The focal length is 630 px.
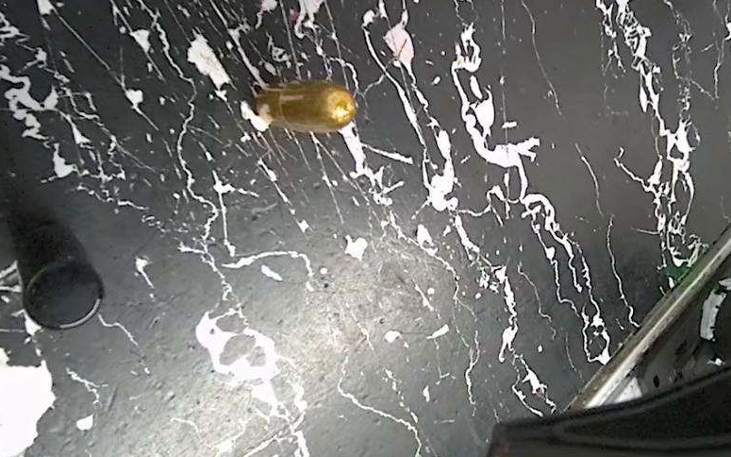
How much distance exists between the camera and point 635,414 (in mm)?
116

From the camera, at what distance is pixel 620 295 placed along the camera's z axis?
1.387ft

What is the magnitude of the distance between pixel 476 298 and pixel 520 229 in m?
0.048

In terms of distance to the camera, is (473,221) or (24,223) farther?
(473,221)

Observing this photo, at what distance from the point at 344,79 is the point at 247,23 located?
0.157 feet

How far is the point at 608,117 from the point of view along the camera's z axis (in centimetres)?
39.5

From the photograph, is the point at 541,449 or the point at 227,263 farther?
the point at 227,263

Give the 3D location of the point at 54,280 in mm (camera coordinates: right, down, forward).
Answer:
(-84, 15, 209)

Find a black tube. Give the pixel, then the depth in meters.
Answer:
(61, 279), 0.209 meters

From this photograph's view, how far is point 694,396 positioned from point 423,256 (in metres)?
0.235

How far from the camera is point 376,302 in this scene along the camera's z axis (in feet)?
1.120

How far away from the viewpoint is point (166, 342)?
0.301 m

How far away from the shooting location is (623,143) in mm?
404

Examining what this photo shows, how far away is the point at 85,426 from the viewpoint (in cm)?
29.3

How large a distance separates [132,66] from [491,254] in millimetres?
198

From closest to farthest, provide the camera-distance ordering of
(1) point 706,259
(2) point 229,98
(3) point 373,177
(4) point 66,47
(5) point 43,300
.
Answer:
(5) point 43,300 < (4) point 66,47 < (2) point 229,98 < (3) point 373,177 < (1) point 706,259

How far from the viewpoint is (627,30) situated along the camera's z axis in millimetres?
393

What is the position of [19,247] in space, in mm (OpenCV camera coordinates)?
(-122, 7, 276)
